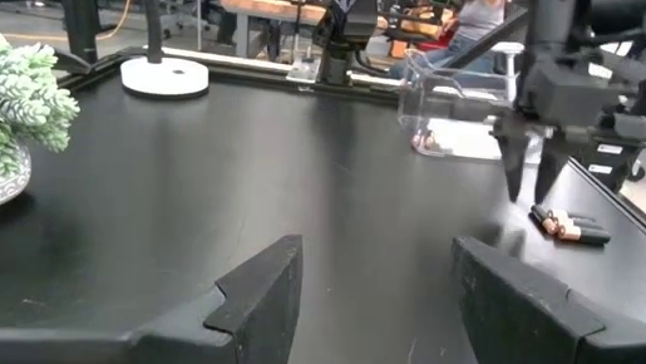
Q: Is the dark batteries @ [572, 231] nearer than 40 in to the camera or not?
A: Yes
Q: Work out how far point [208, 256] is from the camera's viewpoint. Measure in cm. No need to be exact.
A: 39 cm or so.
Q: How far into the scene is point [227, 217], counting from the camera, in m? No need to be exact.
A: Its depth is about 0.45 m.
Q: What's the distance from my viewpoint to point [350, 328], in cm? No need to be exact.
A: That's 33 cm.
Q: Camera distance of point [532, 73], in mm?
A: Roughly 362 mm.
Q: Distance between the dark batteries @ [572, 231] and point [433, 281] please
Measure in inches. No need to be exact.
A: Roughly 8 in in a straight line.
